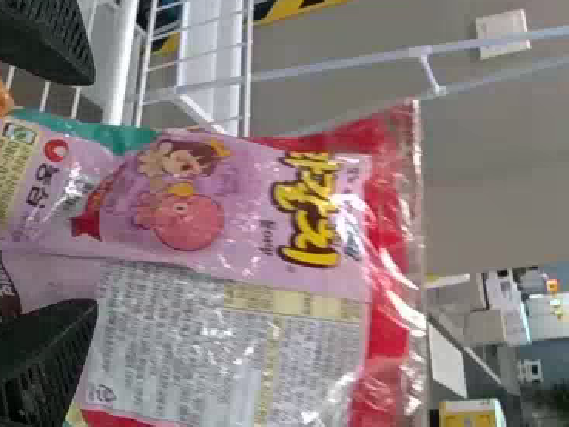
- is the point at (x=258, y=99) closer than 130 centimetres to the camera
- no
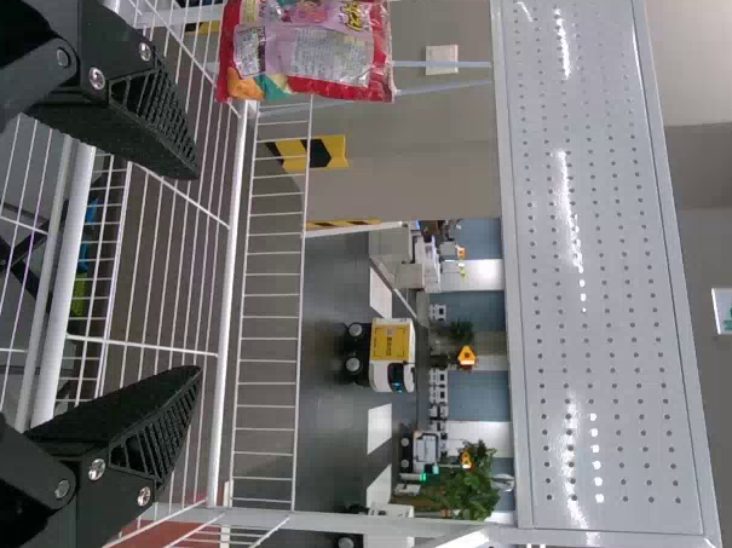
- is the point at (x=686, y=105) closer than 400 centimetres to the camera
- yes
